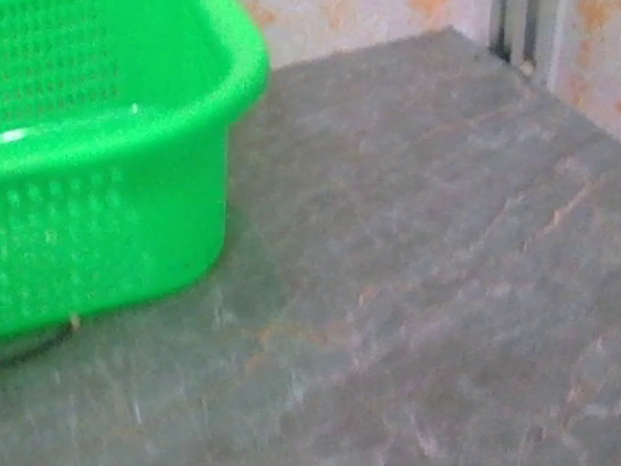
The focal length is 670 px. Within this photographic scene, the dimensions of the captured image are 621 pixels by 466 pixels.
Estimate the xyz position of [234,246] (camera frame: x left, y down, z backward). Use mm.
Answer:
(37, 7, -325)

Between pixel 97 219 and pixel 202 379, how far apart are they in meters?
0.074

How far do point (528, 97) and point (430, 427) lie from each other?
25.1cm

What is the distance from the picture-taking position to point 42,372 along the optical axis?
0.268 metres

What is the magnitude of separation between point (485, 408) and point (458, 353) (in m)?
0.027

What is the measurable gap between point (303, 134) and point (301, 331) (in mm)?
166

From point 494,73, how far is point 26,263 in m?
0.321

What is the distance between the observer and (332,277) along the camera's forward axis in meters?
0.300

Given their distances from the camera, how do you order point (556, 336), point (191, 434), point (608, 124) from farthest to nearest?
point (608, 124) → point (556, 336) → point (191, 434)

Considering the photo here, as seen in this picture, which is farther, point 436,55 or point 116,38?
point 436,55

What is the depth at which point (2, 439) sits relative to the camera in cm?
24.2

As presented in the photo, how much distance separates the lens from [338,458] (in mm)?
225

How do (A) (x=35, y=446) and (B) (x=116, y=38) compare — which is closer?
(A) (x=35, y=446)

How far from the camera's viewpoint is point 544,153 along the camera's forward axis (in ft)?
1.191

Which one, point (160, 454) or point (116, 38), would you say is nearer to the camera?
point (160, 454)

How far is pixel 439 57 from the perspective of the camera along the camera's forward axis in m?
0.478

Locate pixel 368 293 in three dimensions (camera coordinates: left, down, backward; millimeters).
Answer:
(-24, 26, -290)

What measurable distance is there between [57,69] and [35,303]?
0.217 m

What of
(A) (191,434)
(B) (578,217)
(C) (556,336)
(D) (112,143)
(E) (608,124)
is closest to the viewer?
(D) (112,143)

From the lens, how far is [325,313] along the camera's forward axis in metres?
0.282

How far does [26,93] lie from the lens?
0.427 metres

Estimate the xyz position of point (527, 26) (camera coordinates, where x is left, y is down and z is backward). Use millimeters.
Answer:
(-154, -147, -506)

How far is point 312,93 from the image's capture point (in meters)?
0.451
